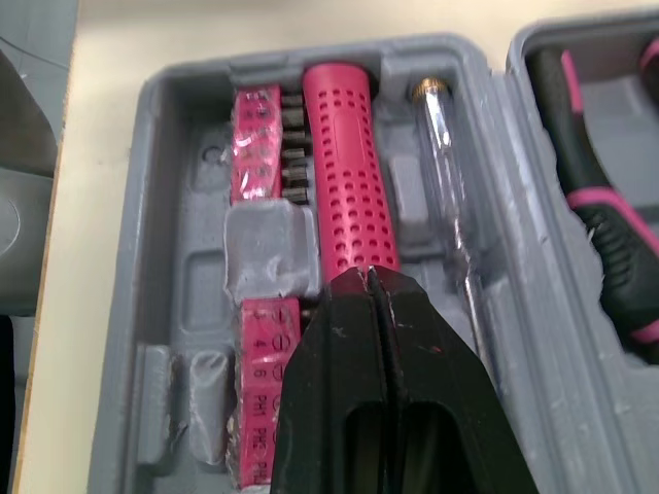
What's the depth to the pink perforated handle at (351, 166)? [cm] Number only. 12.8
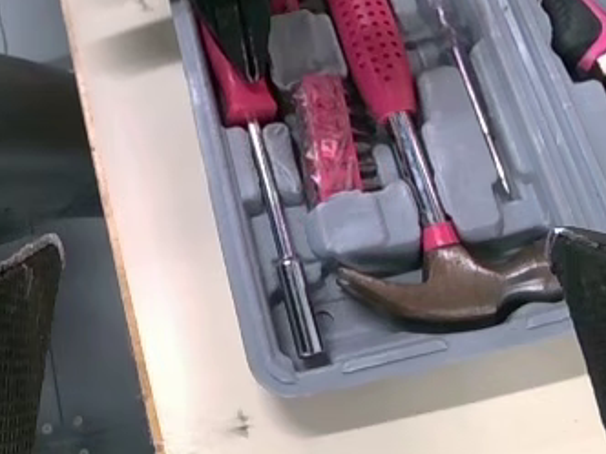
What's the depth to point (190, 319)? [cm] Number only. 25.9
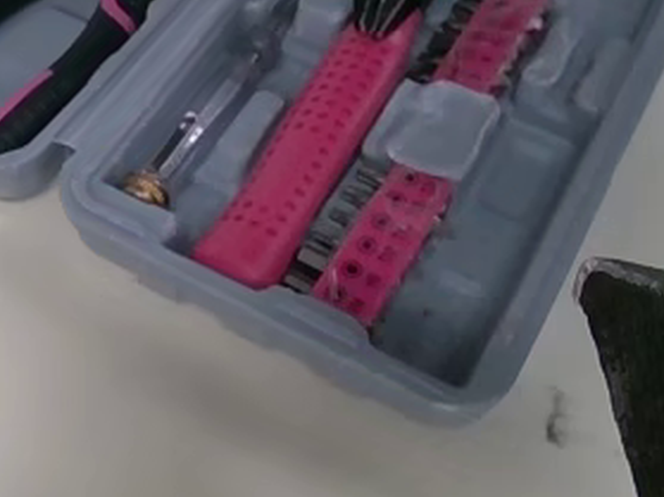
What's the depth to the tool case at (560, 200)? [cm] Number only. 24.9
